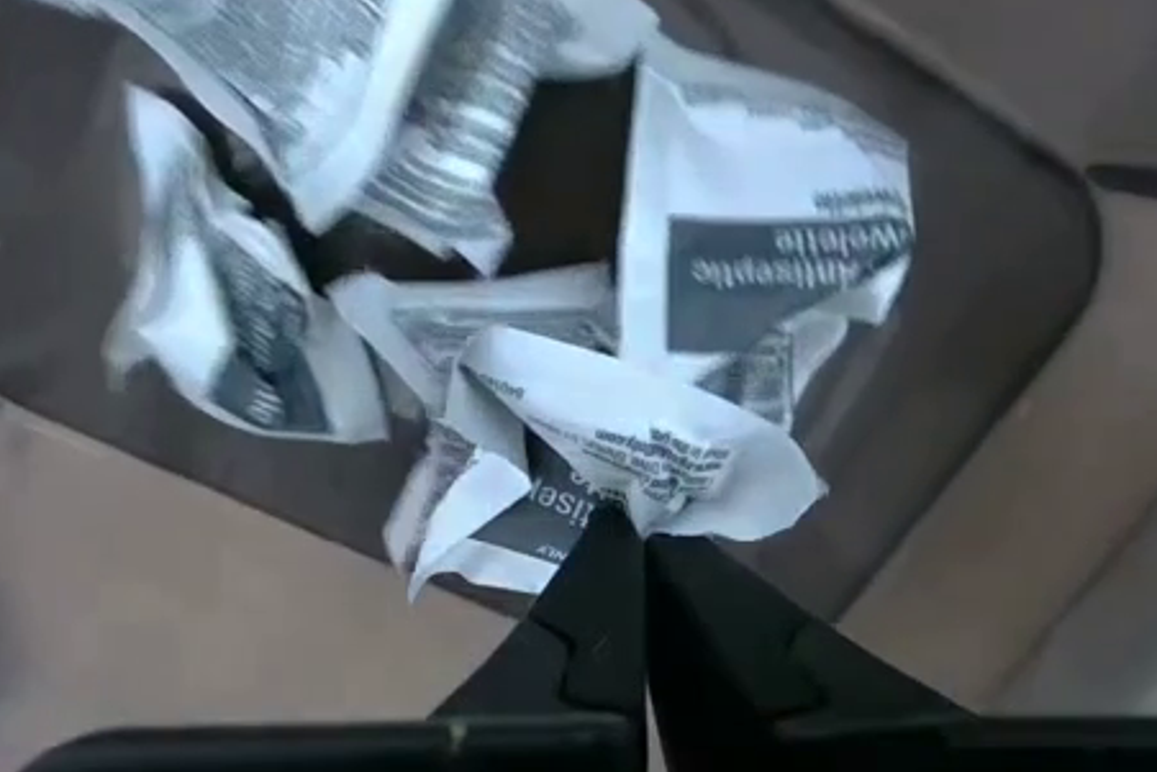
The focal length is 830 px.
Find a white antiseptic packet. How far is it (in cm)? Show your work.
Position in the image: (768, 203)
Opposite edges: (627, 199), (898, 288)
Apparent size = √((898 − 627)² + (288 − 199)²) = 285 px
Real size ≈ 3.9 cm
Depth = focal length × real size / apparent size = 830 × 3.9 / 285 = 11.4 cm
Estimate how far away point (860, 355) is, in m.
0.143
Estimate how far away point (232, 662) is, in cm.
16.1
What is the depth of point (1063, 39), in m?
0.125
